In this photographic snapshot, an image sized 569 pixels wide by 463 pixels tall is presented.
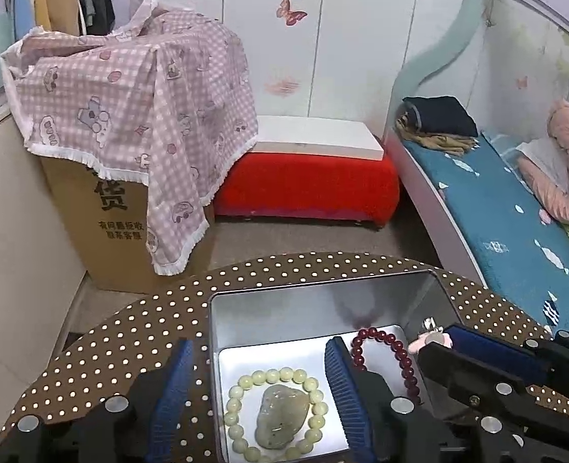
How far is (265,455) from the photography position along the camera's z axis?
0.155 m

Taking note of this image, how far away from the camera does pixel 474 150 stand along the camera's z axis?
1.286 metres

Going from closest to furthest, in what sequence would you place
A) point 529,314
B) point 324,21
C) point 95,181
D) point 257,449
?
1. point 257,449
2. point 529,314
3. point 95,181
4. point 324,21

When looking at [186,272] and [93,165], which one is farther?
[186,272]

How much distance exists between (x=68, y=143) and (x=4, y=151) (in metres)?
0.189

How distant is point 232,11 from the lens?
1.082 metres

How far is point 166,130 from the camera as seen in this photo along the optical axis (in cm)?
62.3

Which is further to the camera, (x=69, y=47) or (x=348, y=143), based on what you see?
(x=348, y=143)

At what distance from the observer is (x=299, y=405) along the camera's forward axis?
0.176 metres

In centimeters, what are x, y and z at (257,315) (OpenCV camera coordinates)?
(-1.6, 5.1, 18.6)

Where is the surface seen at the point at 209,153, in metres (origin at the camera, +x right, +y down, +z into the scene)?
(-0.222, -0.237, 0.913)

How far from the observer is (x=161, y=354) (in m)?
0.203

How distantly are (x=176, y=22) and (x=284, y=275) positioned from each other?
1.100 metres

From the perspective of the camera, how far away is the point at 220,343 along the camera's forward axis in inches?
7.91

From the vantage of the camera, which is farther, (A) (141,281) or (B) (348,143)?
(B) (348,143)

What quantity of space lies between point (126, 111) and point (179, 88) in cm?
13.5

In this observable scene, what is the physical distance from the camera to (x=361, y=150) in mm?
1217

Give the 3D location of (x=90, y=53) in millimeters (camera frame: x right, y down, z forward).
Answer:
(-441, -438, 557)

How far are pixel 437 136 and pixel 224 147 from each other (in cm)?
86.7

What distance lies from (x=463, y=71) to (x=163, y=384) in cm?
169.5

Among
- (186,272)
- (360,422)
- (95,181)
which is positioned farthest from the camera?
(186,272)

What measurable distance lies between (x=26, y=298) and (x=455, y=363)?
39.26 inches

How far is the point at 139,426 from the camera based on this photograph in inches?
2.45
